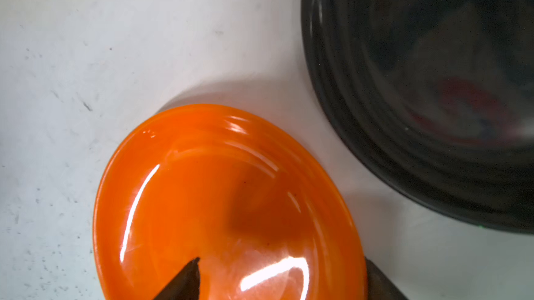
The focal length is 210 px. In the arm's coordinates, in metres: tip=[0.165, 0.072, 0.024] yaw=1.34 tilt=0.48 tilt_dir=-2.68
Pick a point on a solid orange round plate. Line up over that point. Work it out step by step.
Solid orange round plate: at (212, 188)
Going straight down, the gripper lands at: (284, 257)
Offset right in the image: about -0.040 m
Offset up in the image: about 0.031 m
Image right, in the arm's axes = (cos(yaw), sin(yaw)) = (cos(1.34), sin(1.34)) = (0.229, 0.973)
Image up, in the arm's axes = (-sin(yaw), cos(yaw)) = (-0.973, 0.229)
Move = offset right * image right + offset up * image up = -0.040 * (0.229, 0.973) + 0.031 * (-0.973, 0.229) = (-0.039, -0.032) m
Goal = tip + move = (0.165, 0.072) + (-0.039, -0.032) = (0.126, 0.040) m
Distance to move = sqrt((-0.039)^2 + (-0.032)^2) = 0.050 m
Lined up before moving (within 0.02 m)? 0.050 >= 0.02, so no
